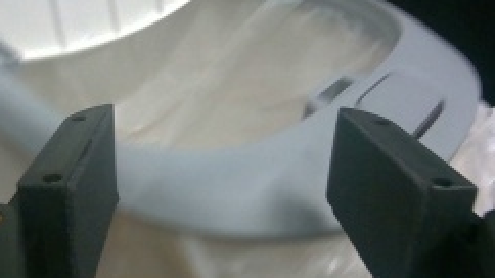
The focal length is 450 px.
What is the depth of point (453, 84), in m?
0.17
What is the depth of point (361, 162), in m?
0.09
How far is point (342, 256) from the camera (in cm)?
11.1
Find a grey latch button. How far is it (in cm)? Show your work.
Pixel: (401, 99)
Edge pixels: (373, 85), (437, 117)
Apparent size = √((437 - 373)² + (117 - 85)²) = 72 px
Physical size ≈ 2.4 cm
Distance = focal length · physical size / apparent size = 450 · 2.4 / 72 = 15.0 cm
